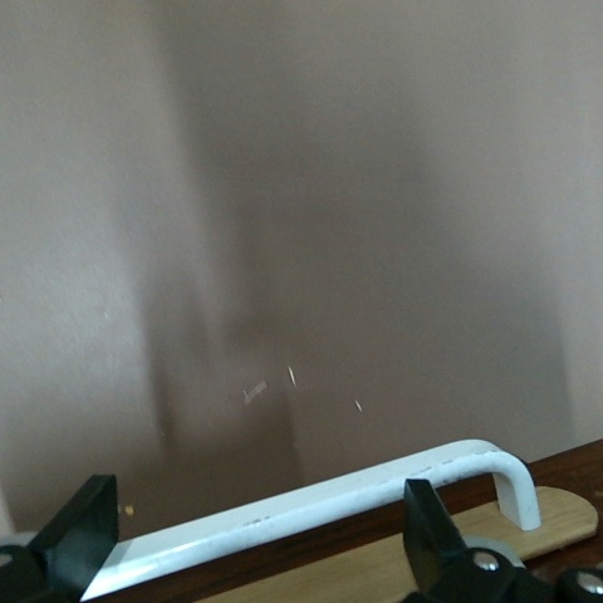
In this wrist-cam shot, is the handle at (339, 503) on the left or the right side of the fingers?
right
